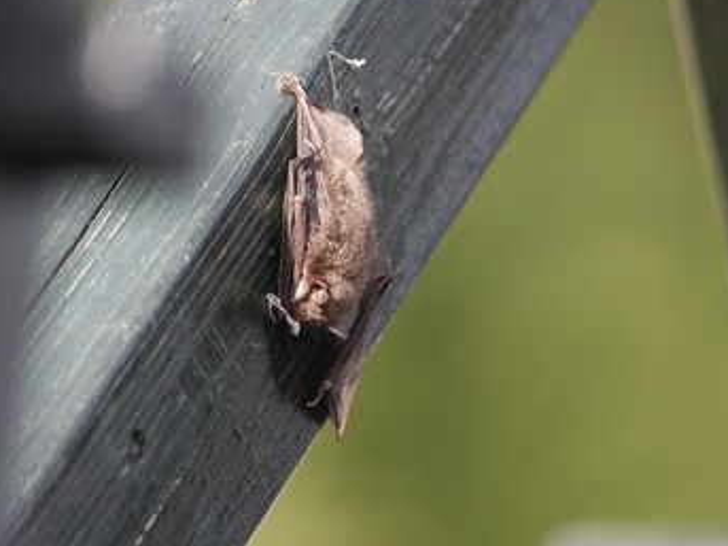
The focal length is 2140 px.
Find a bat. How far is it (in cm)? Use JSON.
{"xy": [327, 245], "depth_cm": 45.3}
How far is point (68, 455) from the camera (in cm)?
40.0
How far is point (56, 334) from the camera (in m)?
0.411
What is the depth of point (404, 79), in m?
0.487
